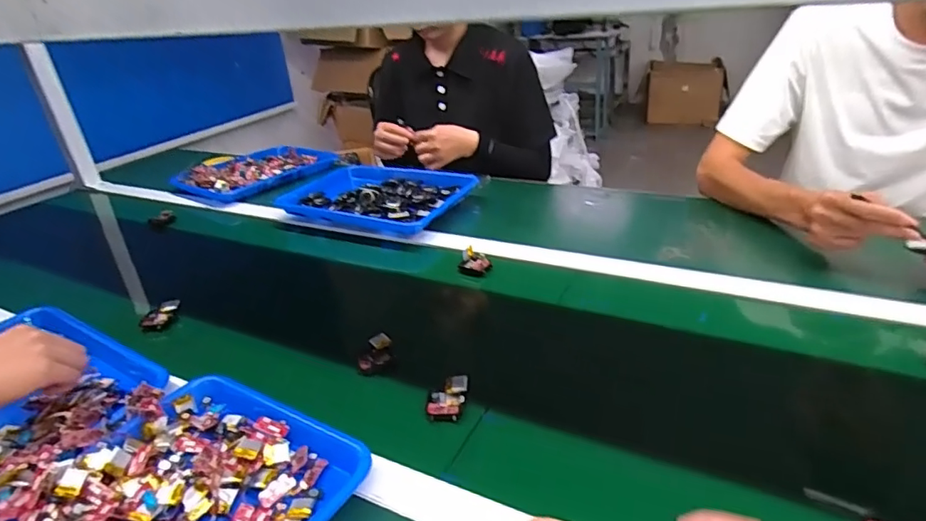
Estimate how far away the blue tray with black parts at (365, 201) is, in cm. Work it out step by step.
Edge pixels: (276, 203), (478, 178)
Physical span ≈ 40.4 cm
Apparent span = √((478 - 276)² + (203 - 178)²) = 204 px
Focal length ≈ 530 px
Distance = focal length × physical span / apparent span = 530 × 40.4 / 204 = 105.0 cm
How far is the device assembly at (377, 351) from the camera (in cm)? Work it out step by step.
Edge pixels: (386, 333), (362, 374)
Physical span ≈ 5.5 cm
Apparent span = √((386 - 362)² + (374 - 333)²) = 48 px
Distance = focal length × physical span / apparent span = 530 × 5.5 / 48 = 60.7 cm
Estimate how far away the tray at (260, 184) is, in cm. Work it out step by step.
Edge pixels: (179, 189), (339, 157)
Physical span ≈ 39.6 cm
Apparent span = √((339 - 179)² + (189 - 157)²) = 163 px
Distance = focal length × physical span / apparent span = 530 × 39.6 / 163 = 128.8 cm
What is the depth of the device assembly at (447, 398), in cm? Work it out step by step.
Edge pixels: (453, 375), (453, 422)
Physical span ≈ 4.7 cm
Apparent span = 422 - 375 = 47 px
Distance = focal length × physical span / apparent span = 530 × 4.7 / 47 = 53.0 cm
